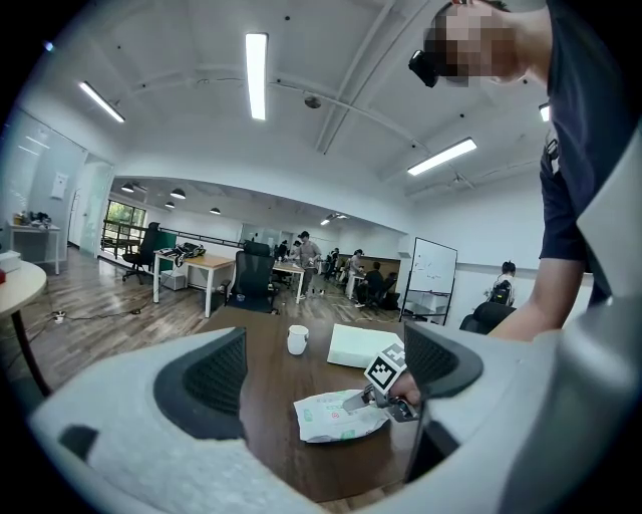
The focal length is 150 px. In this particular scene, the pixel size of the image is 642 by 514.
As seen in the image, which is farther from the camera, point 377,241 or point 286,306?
point 377,241

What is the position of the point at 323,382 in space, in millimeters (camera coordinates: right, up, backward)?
(-9, -398, -387)

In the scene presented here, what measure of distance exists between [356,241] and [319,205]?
275.6 cm

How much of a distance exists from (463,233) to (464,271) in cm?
80.9

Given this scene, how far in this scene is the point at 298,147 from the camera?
297.2 centimetres

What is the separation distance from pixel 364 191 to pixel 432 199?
1893 millimetres

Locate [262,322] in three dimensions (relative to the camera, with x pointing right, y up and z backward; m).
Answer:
(-0.326, -0.345, -0.696)

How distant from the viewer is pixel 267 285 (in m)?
1.94

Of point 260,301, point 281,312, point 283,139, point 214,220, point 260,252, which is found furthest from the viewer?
point 214,220

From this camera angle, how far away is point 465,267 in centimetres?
245.3

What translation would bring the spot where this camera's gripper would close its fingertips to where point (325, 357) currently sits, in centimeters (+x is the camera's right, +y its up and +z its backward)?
(-1.2, -34.8, -41.2)

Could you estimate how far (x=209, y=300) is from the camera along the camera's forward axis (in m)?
1.74

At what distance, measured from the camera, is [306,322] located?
2.663 feet

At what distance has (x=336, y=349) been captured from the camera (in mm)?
491

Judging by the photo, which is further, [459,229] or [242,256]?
[459,229]

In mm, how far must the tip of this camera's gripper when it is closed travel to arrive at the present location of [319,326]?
764

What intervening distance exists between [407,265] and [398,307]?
3.892 ft

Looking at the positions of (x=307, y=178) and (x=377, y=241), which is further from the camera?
(x=377, y=241)

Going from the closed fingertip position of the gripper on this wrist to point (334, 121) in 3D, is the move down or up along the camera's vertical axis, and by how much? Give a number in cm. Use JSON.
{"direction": "up", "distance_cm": 247.0}

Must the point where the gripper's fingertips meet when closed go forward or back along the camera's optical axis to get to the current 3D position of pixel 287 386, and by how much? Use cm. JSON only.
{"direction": "forward", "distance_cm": 23.8}

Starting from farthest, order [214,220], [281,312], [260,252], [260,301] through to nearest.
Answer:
1. [214,220]
2. [281,312]
3. [260,252]
4. [260,301]

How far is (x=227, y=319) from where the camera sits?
24.63 inches

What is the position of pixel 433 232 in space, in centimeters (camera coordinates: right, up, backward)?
(267.7, 56.6, -329.4)

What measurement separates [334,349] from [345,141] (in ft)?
11.69

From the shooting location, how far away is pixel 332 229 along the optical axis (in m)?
5.14

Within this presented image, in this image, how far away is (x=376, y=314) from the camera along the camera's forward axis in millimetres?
3341

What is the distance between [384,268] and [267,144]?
15.101ft
